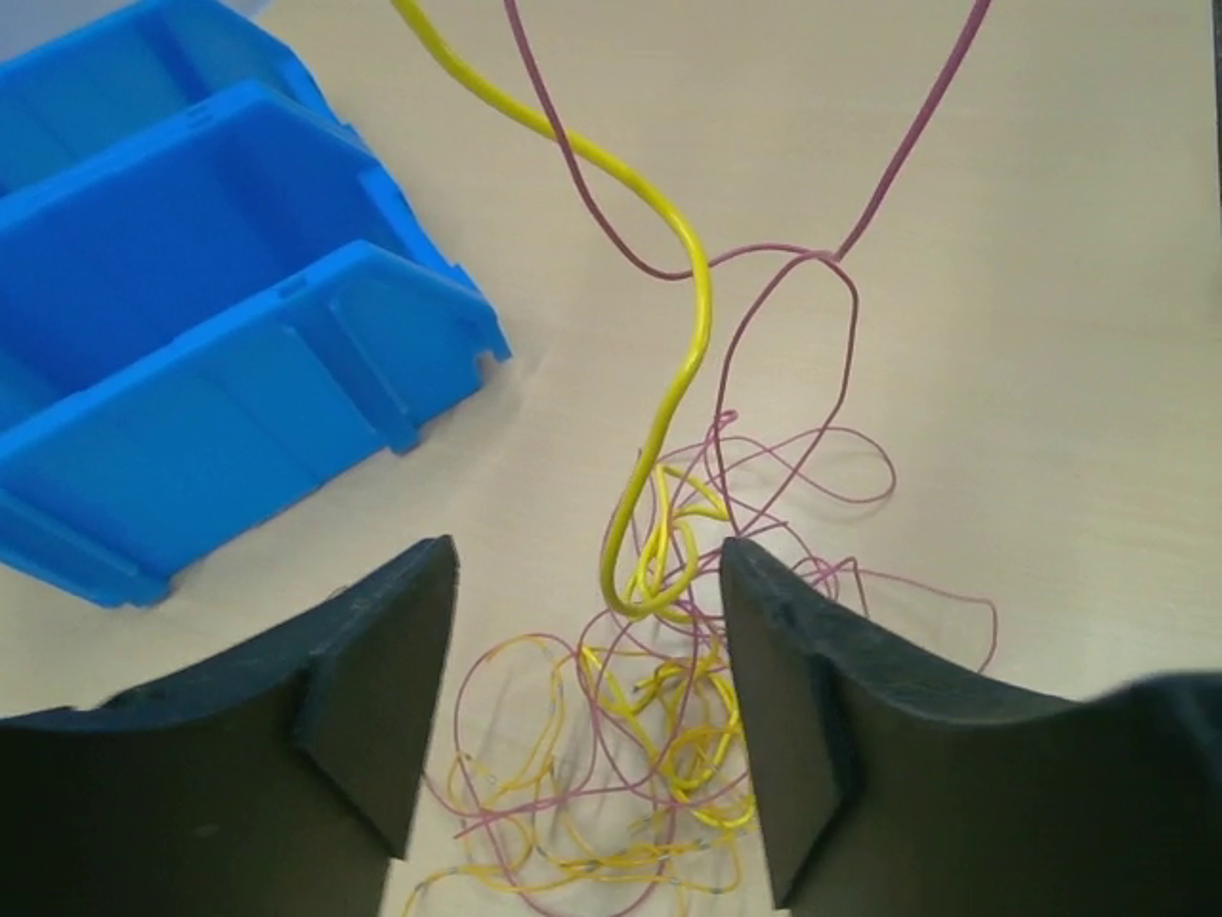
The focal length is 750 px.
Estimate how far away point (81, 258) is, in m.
0.356
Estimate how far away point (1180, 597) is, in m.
0.276
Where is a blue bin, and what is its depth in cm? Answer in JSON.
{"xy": [235, 316], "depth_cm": 27.3}
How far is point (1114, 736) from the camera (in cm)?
3.7
